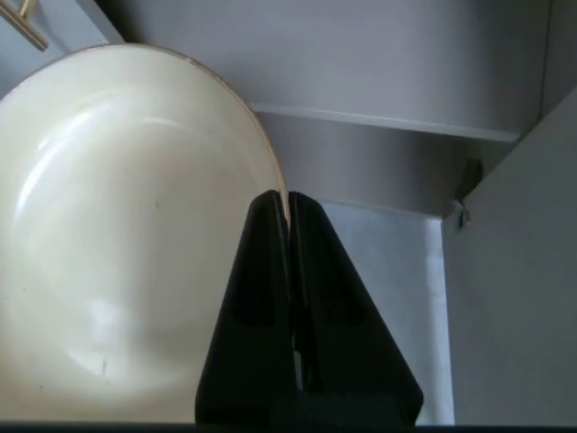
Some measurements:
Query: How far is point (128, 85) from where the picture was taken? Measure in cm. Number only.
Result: 15.3
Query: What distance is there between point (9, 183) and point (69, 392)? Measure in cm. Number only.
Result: 9.0
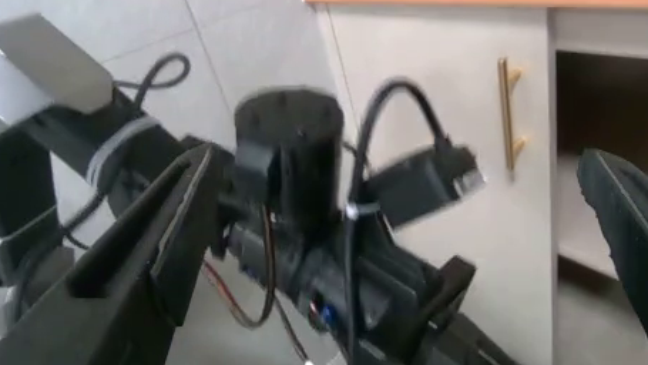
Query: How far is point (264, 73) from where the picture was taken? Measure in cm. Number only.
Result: 74.8
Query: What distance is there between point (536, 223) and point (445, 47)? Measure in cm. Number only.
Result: 26.5
